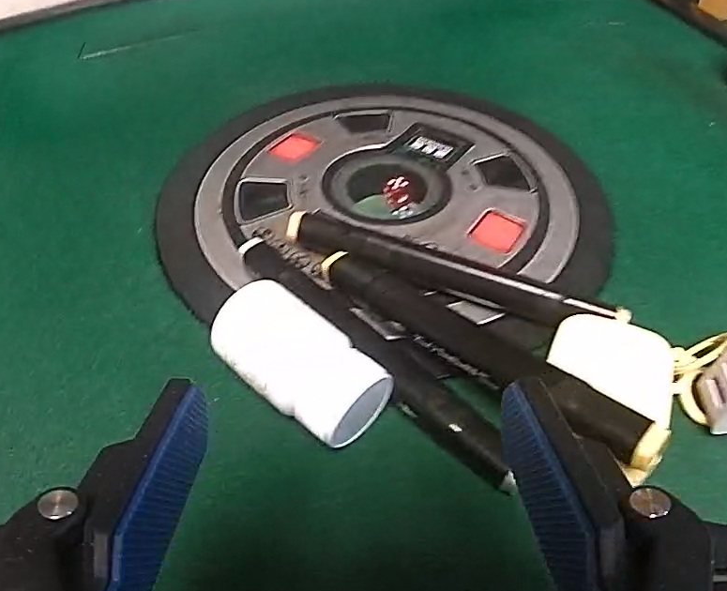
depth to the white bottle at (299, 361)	0.18 meters
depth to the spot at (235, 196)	0.28 meters
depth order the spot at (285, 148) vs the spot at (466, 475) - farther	the spot at (285, 148)
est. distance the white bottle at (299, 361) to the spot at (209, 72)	0.29 meters
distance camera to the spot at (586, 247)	0.26 meters
